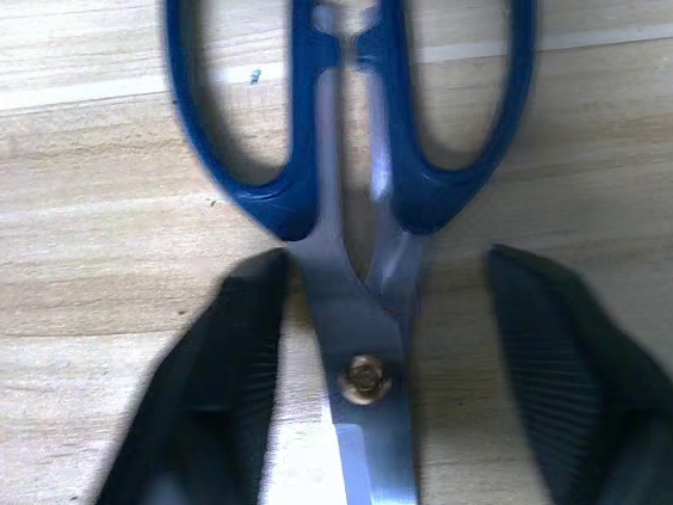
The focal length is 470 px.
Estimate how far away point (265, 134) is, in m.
0.11
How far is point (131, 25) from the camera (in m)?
0.12
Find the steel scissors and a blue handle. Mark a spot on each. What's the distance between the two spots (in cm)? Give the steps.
Steel scissors: pixel (362, 318), depth ~ 9.9 cm
Blue handle: pixel (285, 204), depth ~ 10.2 cm
Offset in the image plane ~ 2.9 cm
Depth offset = 10.2 - 9.9 = 0.3 cm
Distance = sqrt(offset in the image plane**2 + depth offset**2) = sqrt(2.9**2 + 0.3**2) = 2.9 cm
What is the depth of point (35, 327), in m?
0.11
